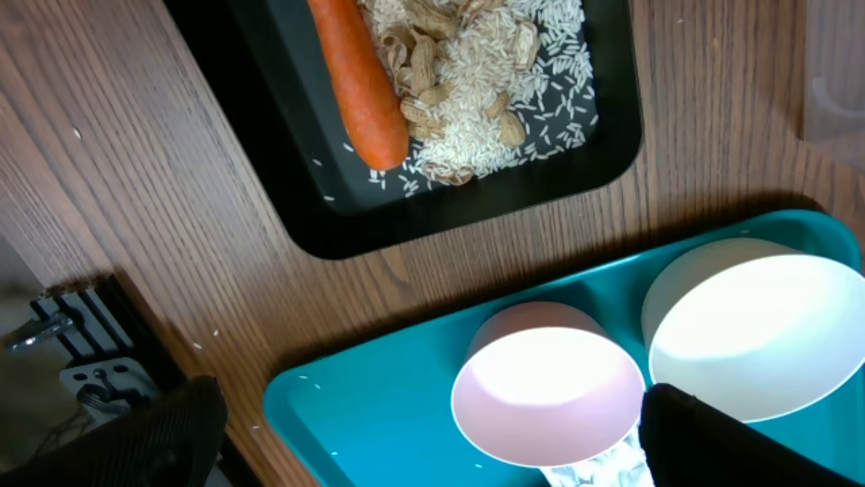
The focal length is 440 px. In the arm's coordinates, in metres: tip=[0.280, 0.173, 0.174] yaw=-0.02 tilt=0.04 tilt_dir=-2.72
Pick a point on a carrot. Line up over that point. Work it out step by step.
Carrot: pixel (368, 100)
Where the gripper would land: (443, 164)
Gap right in the image ≈ -0.038 m
Gap up in the image ≈ 0.037 m
Image right, in the arm's axes = (cos(yaw), sin(yaw)) = (cos(-0.02), sin(-0.02)) = (1.000, -0.020)
Image up, in the arm's axes = (-sin(yaw), cos(yaw)) = (0.020, 1.000)
Move = gap right * image right + gap up * image up = -0.038 * (1.000, -0.020) + 0.037 * (0.020, 1.000) = (-0.037, 0.038) m
Goal = tip + move = (0.280, 0.173) + (-0.037, 0.038) = (0.243, 0.211) m
Distance to move = sqrt((-0.037)^2 + 0.038^2) = 0.053 m
Lined up to begin with (within 0.02 m)? 0.053 >= 0.02, so no
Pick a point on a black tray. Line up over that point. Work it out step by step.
Black tray: pixel (250, 35)
Where the gripper would land: (443, 164)
Gap right in the image ≈ -0.102 m
Gap up in the image ≈ 0.065 m
Image right, in the arm's axes = (cos(yaw), sin(yaw)) = (cos(-0.02), sin(-0.02)) = (1.000, -0.020)
Image up, in the arm's axes = (-sin(yaw), cos(yaw)) = (0.020, 1.000)
Move = gap right * image right + gap up * image up = -0.102 * (1.000, -0.020) + 0.065 * (0.020, 1.000) = (-0.101, 0.067) m
Goal = tip + move = (0.280, 0.173) + (-0.101, 0.067) = (0.179, 0.240) m
Distance to move = sqrt((-0.101)^2 + 0.067^2) = 0.121 m
Lined up to begin with (within 0.02 m)? 0.121 >= 0.02, so no
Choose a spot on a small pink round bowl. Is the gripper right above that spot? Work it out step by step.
Small pink round bowl: pixel (548, 391)
Where the gripper would land: (443, 164)
Gap right in the image ≈ 0.081 m
Gap up in the image ≈ -0.169 m
Image right, in the arm's axes = (cos(yaw), sin(yaw)) = (cos(-0.02), sin(-0.02)) = (1.000, -0.020)
Image up, in the arm's axes = (-sin(yaw), cos(yaw)) = (0.020, 1.000)
Move = gap right * image right + gap up * image up = 0.081 * (1.000, -0.020) + (-0.169) * (0.020, 1.000) = (0.078, -0.171) m
Goal = tip + move = (0.280, 0.173) + (0.078, -0.171) = (0.358, 0.002) m
Distance to move = sqrt(0.078^2 + (-0.171)^2) = 0.188 m
Lined up (within 0.02 m)? 0.188 >= 0.02, so no
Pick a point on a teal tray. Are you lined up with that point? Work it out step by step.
Teal tray: pixel (358, 405)
Where the gripper would land: (443, 164)
Gap right in the image ≈ -0.063 m
Gap up in the image ≈ -0.200 m
Image right, in the arm's axes = (cos(yaw), sin(yaw)) = (cos(-0.02), sin(-0.02)) = (1.000, -0.020)
Image up, in the arm's axes = (-sin(yaw), cos(yaw)) = (0.020, 1.000)
Move = gap right * image right + gap up * image up = -0.063 * (1.000, -0.020) + (-0.200) * (0.020, 1.000) = (-0.067, -0.199) m
Goal = tip + move = (0.280, 0.173) + (-0.067, -0.199) = (0.213, -0.026) m
Distance to move = sqrt((-0.067)^2 + (-0.199)^2) = 0.210 m
Lined up (within 0.02 m)? 0.210 >= 0.02, so no
